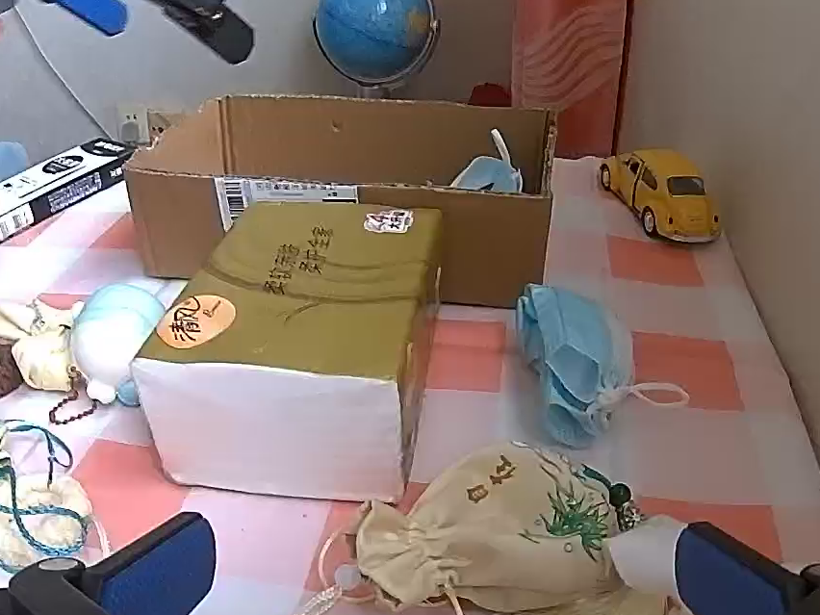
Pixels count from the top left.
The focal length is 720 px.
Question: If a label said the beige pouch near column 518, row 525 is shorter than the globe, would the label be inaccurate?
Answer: No.

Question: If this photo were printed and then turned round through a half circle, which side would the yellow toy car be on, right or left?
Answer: Left.

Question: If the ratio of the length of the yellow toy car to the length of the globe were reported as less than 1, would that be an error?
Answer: No.

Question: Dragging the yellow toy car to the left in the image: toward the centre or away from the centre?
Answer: Toward the centre.

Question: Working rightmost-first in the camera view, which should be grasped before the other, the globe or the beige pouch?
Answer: The beige pouch.

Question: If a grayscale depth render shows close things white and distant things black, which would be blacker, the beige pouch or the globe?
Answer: The globe.

